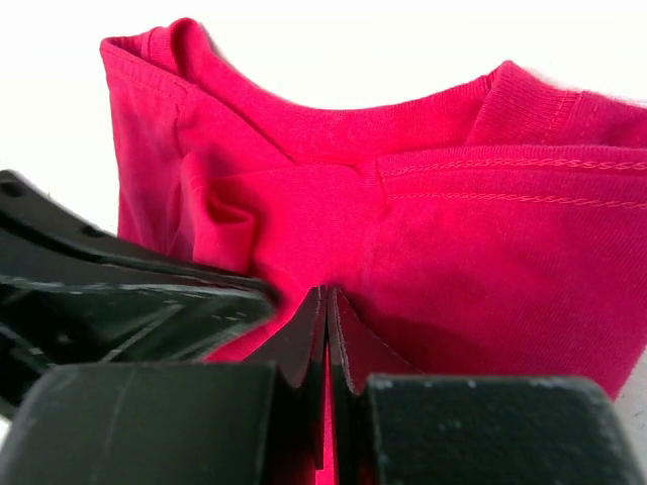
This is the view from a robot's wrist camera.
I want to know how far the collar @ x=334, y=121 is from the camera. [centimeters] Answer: Looks like 13.6 cm.
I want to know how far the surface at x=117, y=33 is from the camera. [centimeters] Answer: Looks like 22.0 cm.
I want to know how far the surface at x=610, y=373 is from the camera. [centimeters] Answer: Looks like 9.3 cm.
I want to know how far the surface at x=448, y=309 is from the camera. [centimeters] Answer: Looks like 11.1 cm.
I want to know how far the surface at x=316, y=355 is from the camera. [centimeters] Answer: Looks like 9.0 cm.
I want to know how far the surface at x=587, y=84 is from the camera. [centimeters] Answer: Looks like 9.8 cm.
